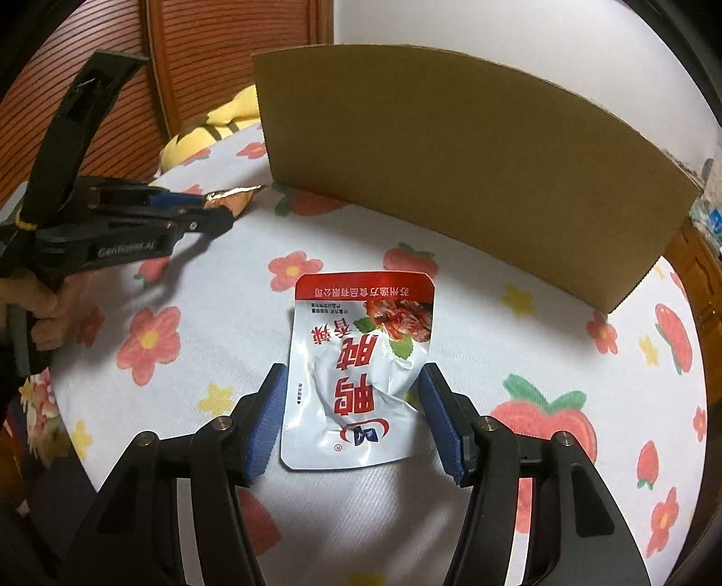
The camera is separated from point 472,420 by 2.8in.
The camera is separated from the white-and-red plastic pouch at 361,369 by 4.1in.
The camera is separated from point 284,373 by 4.1in.
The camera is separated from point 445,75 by 3.9in.
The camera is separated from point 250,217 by 7.8in.
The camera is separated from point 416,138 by 5.4in.
